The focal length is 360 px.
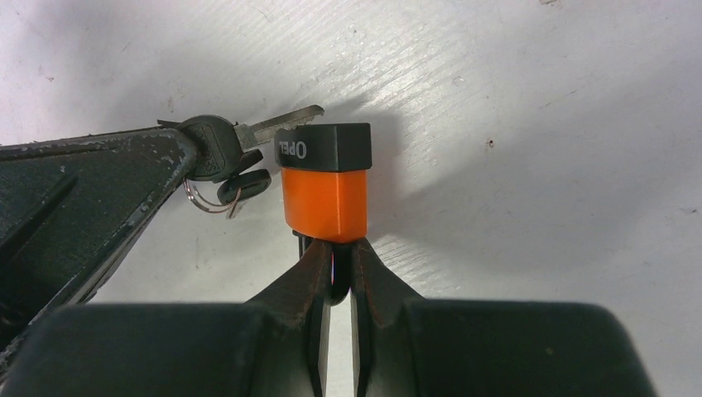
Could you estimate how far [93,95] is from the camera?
7.63 inches

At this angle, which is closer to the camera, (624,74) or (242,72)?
(624,74)

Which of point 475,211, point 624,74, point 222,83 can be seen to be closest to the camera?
point 624,74

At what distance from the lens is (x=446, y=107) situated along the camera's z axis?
13.6cm

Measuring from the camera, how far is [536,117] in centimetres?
12.7

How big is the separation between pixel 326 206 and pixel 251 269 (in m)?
0.084

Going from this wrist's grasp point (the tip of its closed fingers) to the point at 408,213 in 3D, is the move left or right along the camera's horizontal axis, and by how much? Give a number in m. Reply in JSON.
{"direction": "right", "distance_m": 0.029}

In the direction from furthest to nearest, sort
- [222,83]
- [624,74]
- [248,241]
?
[248,241], [222,83], [624,74]

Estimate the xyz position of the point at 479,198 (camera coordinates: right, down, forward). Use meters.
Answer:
(0.052, 0.000, 0.142)

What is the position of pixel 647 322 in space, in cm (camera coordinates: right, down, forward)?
(11.3, 4.7, 13.4)

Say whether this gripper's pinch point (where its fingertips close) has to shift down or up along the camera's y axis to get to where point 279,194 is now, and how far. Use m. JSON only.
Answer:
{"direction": "up", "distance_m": 0.020}

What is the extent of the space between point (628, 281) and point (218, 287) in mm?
194

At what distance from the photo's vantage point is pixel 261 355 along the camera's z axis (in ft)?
0.137

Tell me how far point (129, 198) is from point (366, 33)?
0.335 feet

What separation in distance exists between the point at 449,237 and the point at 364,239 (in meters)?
0.041

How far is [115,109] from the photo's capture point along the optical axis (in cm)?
19.2

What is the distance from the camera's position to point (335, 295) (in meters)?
0.131

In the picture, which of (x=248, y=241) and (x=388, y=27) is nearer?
(x=388, y=27)

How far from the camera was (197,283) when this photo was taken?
0.689 ft

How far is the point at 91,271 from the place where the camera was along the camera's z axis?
0.110 m

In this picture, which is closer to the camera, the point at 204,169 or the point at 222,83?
the point at 204,169

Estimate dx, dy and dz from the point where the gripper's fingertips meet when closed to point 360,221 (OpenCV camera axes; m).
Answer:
(0.007, -0.010, -0.018)

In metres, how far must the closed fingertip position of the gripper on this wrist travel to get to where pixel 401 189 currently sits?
0.033

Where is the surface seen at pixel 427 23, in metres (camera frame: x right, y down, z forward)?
(0.029, -0.063, 0.129)

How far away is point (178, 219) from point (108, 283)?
0.293 ft

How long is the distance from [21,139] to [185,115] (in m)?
0.136

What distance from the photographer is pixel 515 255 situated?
143 millimetres
